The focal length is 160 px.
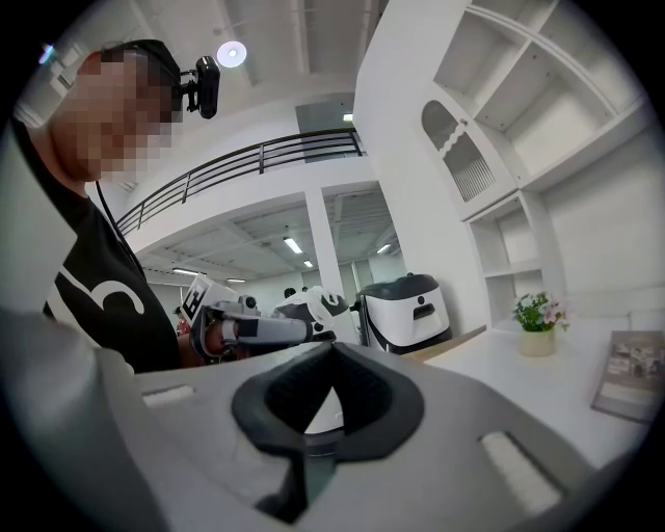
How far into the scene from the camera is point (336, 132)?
233.1cm

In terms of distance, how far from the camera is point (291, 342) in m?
0.144

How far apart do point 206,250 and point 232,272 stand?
4.456ft

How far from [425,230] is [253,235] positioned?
127.00 inches

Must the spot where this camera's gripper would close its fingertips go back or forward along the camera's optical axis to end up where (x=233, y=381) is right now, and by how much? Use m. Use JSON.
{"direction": "back", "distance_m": 0.055}

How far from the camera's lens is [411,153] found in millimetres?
1124

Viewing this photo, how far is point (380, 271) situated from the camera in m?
4.386

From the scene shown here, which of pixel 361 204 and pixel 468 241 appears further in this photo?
pixel 361 204

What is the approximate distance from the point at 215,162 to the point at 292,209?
167.0 centimetres

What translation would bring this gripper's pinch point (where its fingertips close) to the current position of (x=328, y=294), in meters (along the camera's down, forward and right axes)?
(0.135, 0.856, -0.023)

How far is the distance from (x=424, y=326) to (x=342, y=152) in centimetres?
271.2

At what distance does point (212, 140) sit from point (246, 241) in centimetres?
228.8

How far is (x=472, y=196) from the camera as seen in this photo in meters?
0.502

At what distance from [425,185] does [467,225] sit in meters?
0.706

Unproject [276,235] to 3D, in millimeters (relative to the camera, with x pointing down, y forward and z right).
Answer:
(-642, 3322, -1257)

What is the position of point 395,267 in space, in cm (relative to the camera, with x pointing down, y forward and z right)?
(9.5, 443.6, 181.5)

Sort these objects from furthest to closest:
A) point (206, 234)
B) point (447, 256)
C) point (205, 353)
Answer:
1. point (206, 234)
2. point (447, 256)
3. point (205, 353)

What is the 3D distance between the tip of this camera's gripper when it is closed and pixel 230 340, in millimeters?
122

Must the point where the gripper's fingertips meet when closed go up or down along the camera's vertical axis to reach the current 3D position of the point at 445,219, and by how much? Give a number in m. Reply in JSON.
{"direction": "up", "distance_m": 0.378}

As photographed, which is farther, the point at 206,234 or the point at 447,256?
the point at 206,234

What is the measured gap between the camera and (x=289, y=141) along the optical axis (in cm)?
227.5

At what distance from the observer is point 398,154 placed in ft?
4.367

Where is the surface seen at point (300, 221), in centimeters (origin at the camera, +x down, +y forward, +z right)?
(-87.5, 312.3, -67.7)

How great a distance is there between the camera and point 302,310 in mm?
849

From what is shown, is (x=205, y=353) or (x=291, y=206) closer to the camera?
(x=205, y=353)

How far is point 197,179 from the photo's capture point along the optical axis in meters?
2.049

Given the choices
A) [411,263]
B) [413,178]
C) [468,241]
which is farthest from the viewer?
[411,263]
